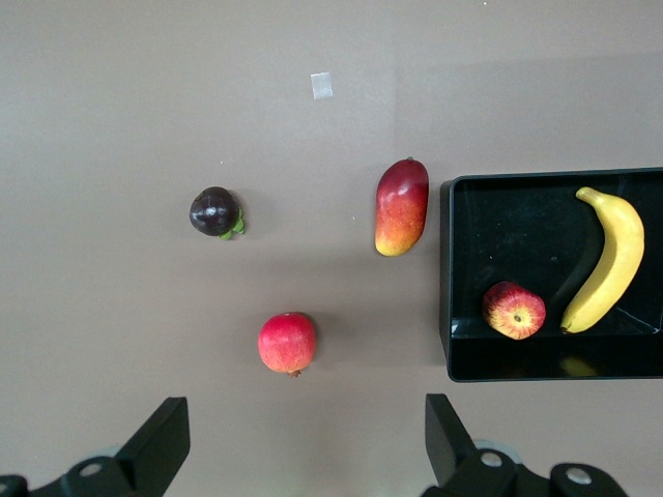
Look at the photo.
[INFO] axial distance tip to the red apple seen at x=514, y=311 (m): 0.327
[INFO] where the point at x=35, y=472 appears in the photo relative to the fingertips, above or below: below
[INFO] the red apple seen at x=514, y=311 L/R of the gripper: right
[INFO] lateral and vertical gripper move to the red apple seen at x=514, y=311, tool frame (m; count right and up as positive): 0.231, -0.038
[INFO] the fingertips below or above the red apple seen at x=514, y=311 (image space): below
